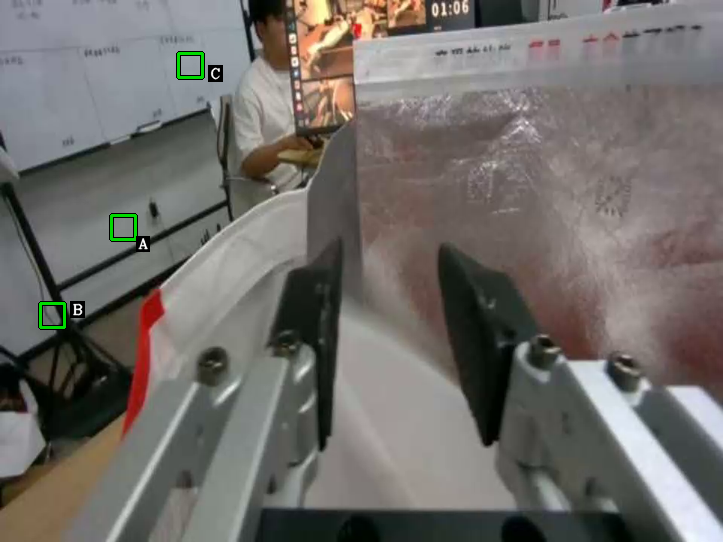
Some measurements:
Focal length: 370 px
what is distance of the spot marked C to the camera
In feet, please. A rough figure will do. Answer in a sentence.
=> Seen from the camera, the spot marked C lies at a depth of 8 ft.
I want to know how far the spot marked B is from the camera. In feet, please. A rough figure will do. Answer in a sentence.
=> The distance from the camera to the spot marked B comes out to 7 ft.
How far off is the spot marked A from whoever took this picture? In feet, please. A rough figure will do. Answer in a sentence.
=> The distance between the lens and the spot marked A is 8 ft.
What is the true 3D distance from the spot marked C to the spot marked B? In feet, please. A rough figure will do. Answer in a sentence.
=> The Euclidean distance from the spot marked C to the spot marked B measures 5 ft.
